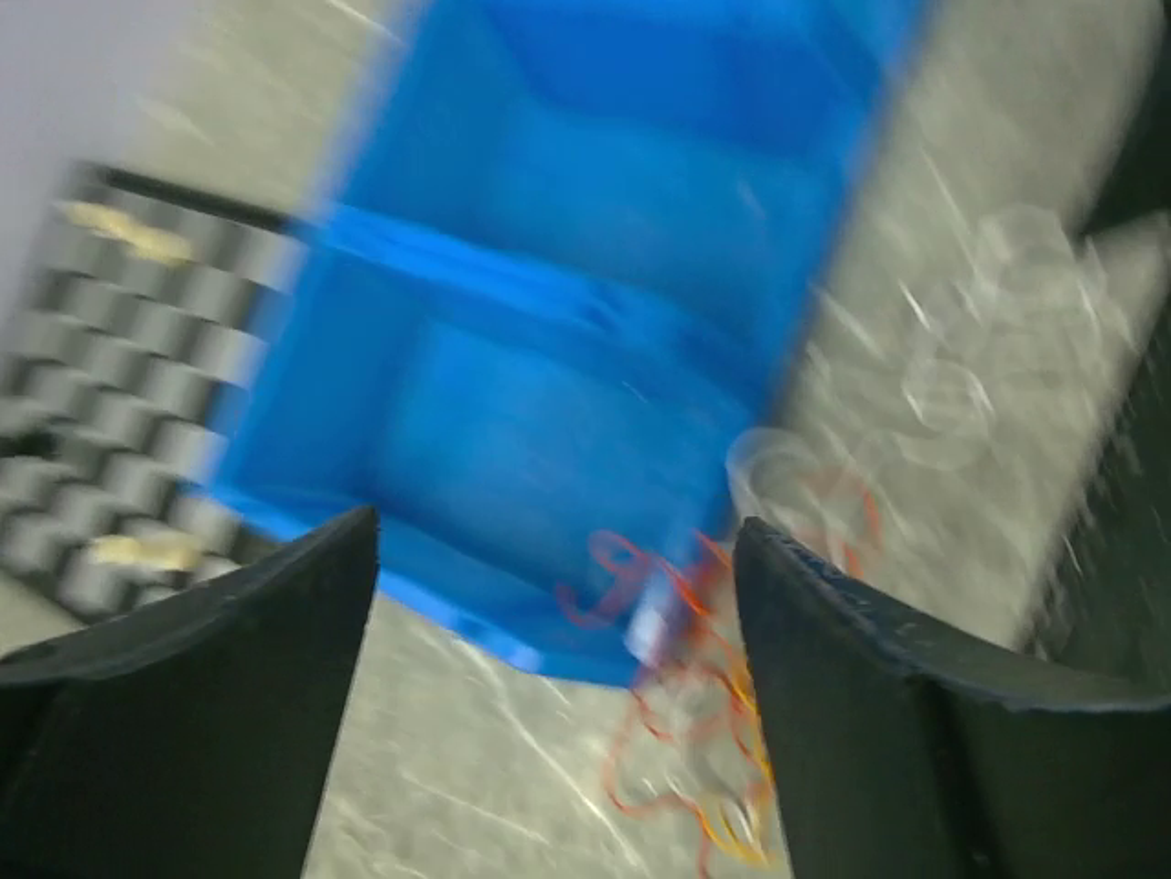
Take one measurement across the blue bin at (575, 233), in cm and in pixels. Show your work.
Physical span ≈ 24.4 cm
Edge pixels: (348, 174), (784, 360)
Span in the image = √((784 − 348)² + (360 − 174)²) = 474 px
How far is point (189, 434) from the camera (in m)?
0.483
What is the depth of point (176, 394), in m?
0.493
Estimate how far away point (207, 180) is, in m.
0.548
